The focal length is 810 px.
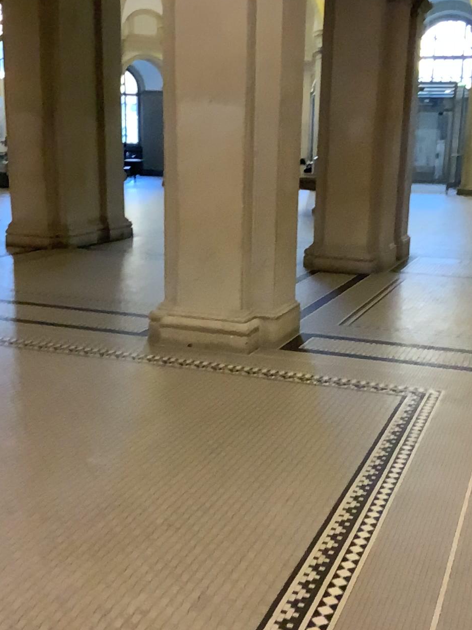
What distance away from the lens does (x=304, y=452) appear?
12.8 ft

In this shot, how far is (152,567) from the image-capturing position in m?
2.84

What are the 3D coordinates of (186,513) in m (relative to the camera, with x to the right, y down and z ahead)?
(-0.20, 0.81, 3.26)

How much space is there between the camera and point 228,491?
3.48 metres

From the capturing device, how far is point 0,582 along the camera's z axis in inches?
107

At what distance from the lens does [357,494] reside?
3451 mm

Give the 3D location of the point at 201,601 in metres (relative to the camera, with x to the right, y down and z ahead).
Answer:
(-0.11, 0.94, 2.63)

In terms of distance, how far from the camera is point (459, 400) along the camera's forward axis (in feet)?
15.2

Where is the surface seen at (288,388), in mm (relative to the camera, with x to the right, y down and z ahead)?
(322, 447, 4886)

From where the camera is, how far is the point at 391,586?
2.73m

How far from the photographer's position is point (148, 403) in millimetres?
4585

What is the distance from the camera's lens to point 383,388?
4.85 metres
